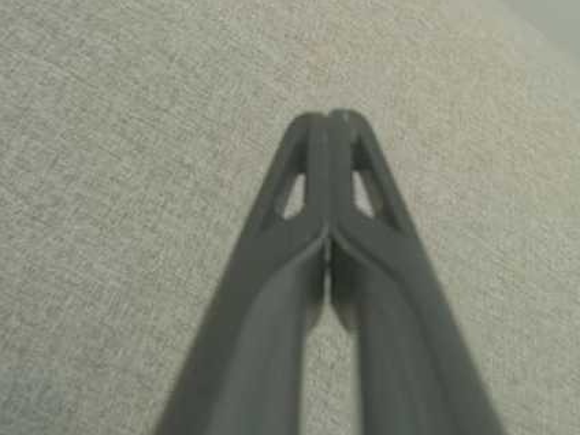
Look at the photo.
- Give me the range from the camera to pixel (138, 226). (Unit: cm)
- approx. 18.7cm
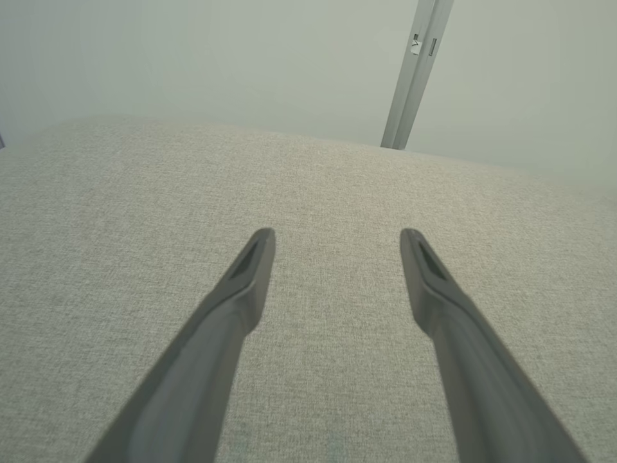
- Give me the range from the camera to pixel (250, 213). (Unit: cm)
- approx. 27.6cm
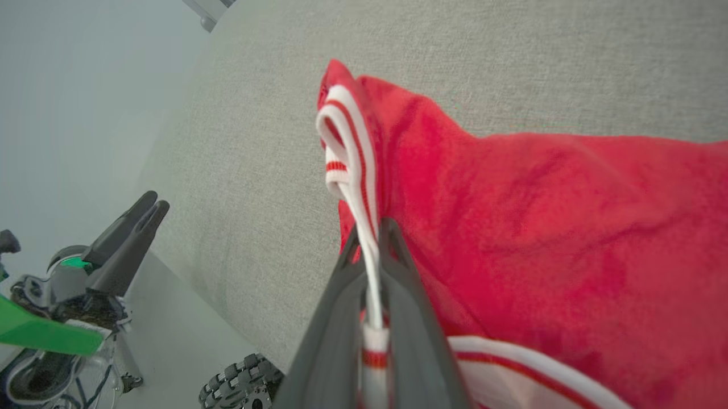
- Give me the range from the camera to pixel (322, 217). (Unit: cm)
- approx. 21.3cm
